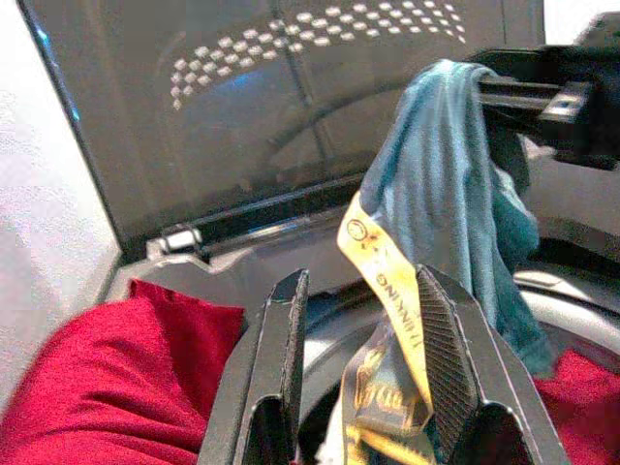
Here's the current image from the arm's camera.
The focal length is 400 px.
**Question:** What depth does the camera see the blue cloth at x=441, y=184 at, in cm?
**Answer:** 20.3 cm

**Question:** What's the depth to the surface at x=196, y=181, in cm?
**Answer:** 36.8 cm

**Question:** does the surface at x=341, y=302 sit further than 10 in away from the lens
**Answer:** yes

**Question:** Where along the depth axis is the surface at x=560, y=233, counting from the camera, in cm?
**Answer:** 40.1 cm

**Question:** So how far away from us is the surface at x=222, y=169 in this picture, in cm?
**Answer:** 37.1 cm

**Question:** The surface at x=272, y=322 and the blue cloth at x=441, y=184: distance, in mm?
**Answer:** 147 mm

